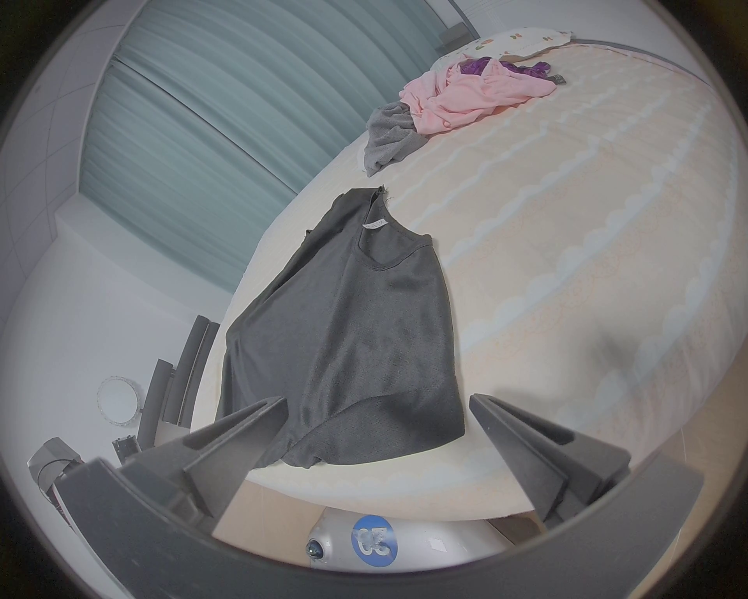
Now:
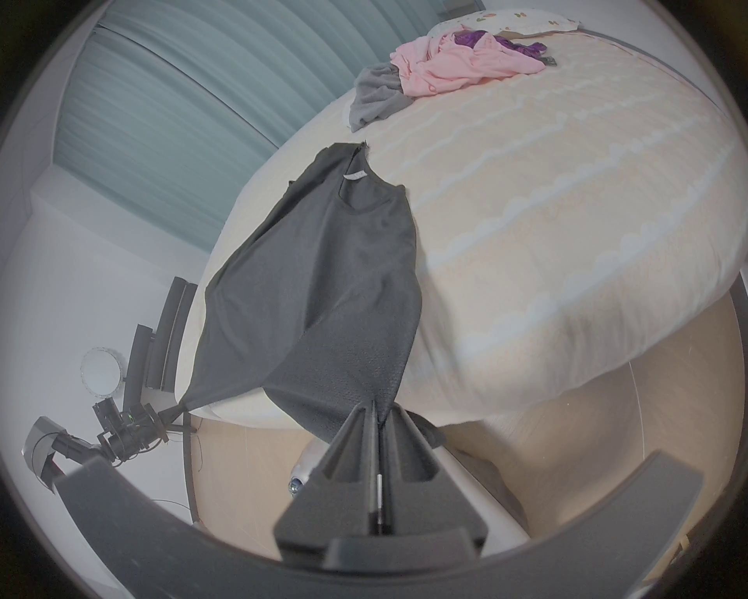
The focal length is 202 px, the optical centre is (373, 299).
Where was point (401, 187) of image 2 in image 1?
[427, 237]
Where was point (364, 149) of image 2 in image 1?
[382, 194]
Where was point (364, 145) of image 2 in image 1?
[381, 190]
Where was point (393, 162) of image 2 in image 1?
[416, 209]
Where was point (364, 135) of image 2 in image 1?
[381, 179]
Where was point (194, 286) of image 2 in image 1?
[216, 325]
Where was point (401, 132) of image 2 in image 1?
[420, 173]
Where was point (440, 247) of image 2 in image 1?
[485, 316]
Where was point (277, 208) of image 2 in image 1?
[295, 259]
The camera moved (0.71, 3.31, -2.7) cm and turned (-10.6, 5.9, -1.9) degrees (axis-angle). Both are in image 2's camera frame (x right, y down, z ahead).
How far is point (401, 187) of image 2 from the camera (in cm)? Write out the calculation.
Same point in image 1: (427, 237)
Lens distortion: too large to triangulate
Estimated depth: about 21.0 cm
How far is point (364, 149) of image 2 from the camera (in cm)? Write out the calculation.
Same point in image 1: (382, 194)
Lens distortion: too large to triangulate
Estimated depth: about 29.1 cm
